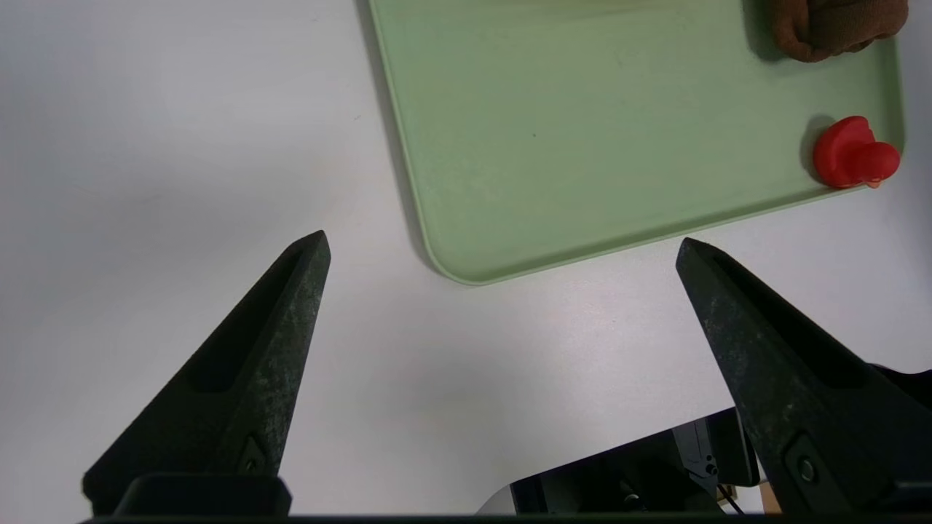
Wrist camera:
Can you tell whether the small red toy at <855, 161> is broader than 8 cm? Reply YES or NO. NO.
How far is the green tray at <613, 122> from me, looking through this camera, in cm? Roughly 32.2 cm.
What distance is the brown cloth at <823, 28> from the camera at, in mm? Roughly 309 mm.
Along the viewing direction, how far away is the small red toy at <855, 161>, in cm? Roughly 32.9 cm.
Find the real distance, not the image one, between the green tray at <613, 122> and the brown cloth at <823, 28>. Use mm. Roughly 149 mm.
